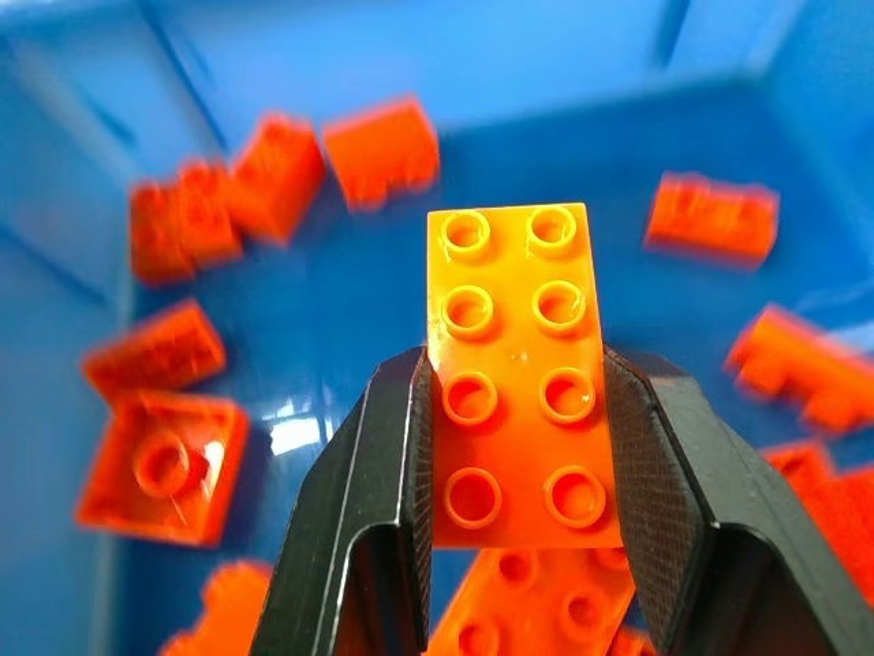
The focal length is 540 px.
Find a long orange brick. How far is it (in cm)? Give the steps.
Position in the image: (520, 275)
Edge pixels: (512, 207), (529, 548)
Size in the image = √((529 - 512)² + (548 - 207)²) = 341 px
Real size ≈ 6.4 cm
Distance from the camera = focal length × real size / size in the image = 540 × 6.4 / 341 = 10.1 cm
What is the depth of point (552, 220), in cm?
10.7
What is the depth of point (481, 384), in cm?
9.3
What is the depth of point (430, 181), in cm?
18.5
